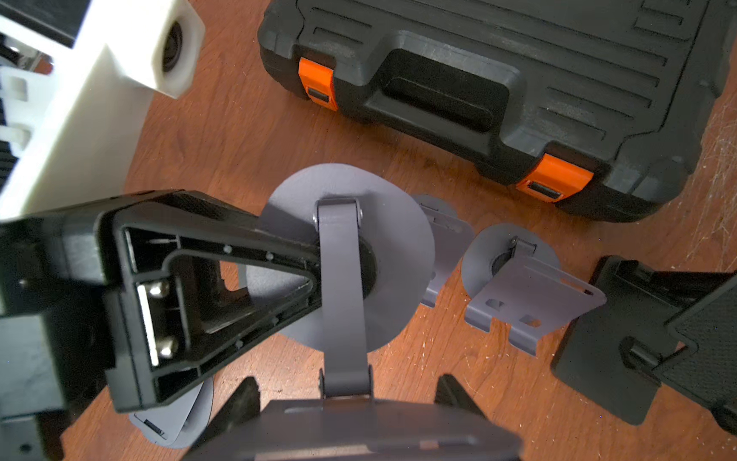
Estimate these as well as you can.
1. For the point at 403,78 and the point at 60,92, how much farther from the camera is the first? Measure in centimeters.
18cm
2. Tell me if the grey metal phone stand at 344,288 is nearer to the camera than 5cm.
no
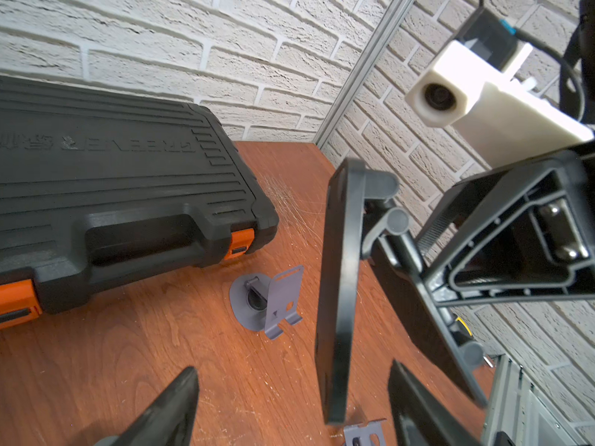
3. For the point at 339,176 and the point at 170,421, how much farther from the camera is the first? Measure in centimeters.
6cm
4. Tell me if the point at 409,365 is nearer to the camera than 18cm.
no
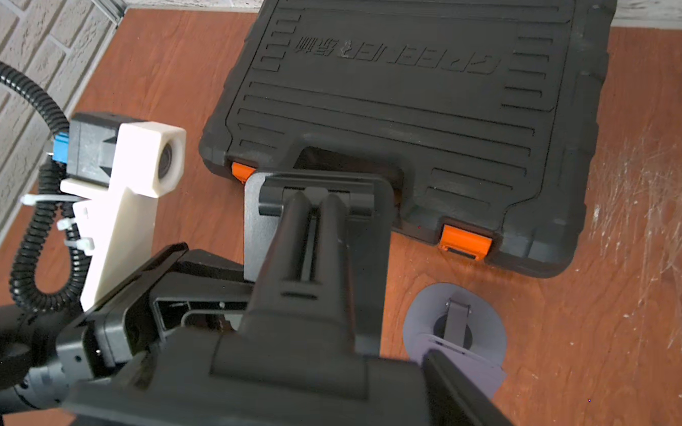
5. For the point at 306,65 and the point at 416,399, how much farther from the camera is the first? Measure in centimeters.
30cm
6. Tell me if the black tool case at 427,90 is nearer to the camera than 20cm.
no
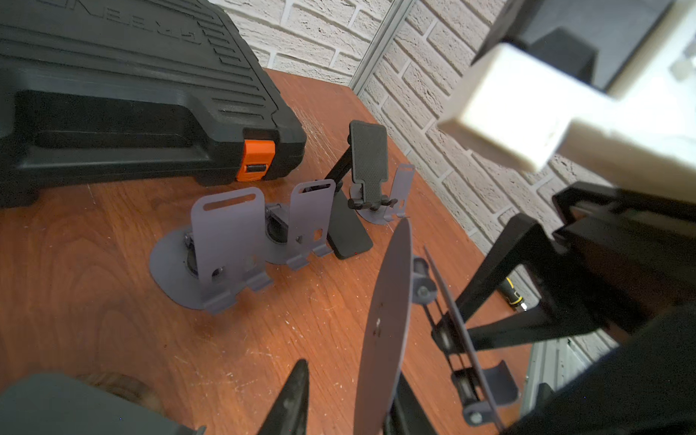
7. For the point at 104,72 and the point at 569,106, how much farther from the camera is the first? Measure in centimeters.
15cm
8. Tell me if the orange latch at 257,159 is nearer to the camera than 60cm.
yes
